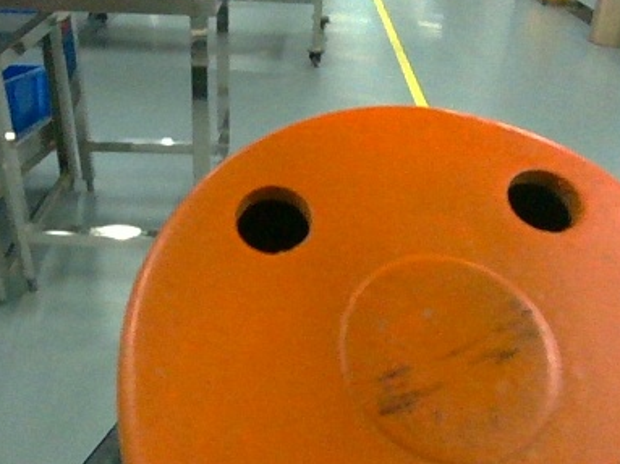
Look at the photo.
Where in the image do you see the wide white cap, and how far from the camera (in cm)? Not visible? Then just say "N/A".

N/A

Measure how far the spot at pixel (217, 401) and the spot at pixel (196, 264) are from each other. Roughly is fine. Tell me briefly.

I'd say 2 cm.

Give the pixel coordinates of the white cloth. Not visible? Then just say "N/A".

N/A

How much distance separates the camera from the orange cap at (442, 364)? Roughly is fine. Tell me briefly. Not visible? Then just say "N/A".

The depth is 7 cm.

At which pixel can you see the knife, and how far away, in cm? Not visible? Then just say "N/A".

N/A

